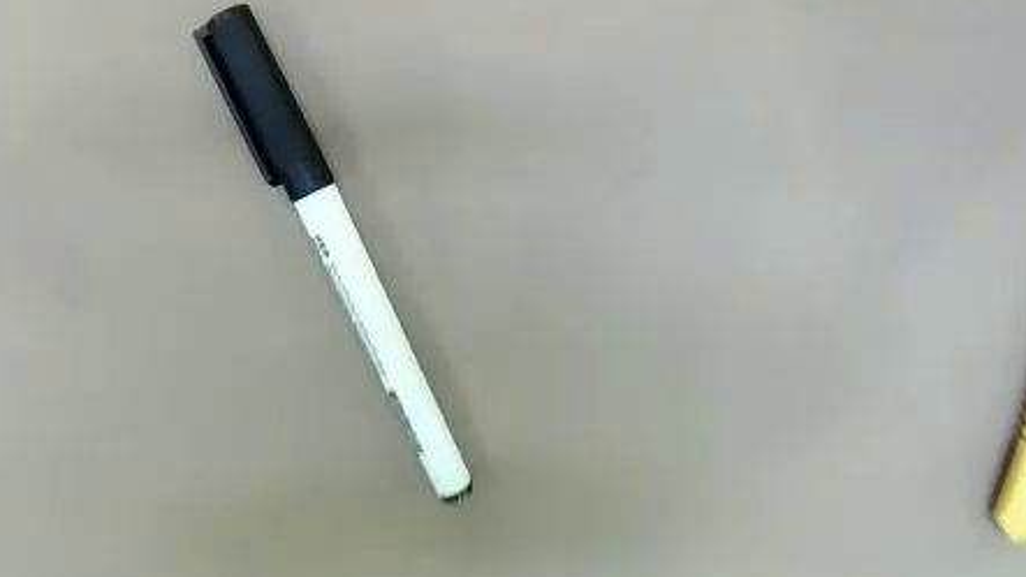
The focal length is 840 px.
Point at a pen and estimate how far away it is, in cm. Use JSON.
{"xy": [246, 72], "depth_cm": 18.9}
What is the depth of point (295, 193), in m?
0.199
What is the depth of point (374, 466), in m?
0.226
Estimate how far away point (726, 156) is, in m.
0.198
